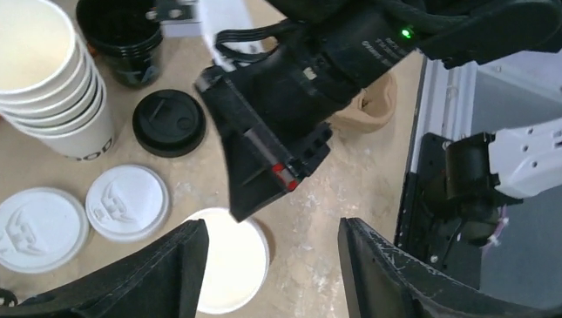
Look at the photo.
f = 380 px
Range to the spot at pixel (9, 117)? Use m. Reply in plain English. It's roughly 0.317 meters from the lens.
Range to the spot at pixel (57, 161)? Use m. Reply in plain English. 0.447 meters.
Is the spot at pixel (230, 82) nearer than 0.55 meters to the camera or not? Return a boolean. true
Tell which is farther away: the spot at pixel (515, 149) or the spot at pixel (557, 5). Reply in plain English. Looks like the spot at pixel (515, 149).
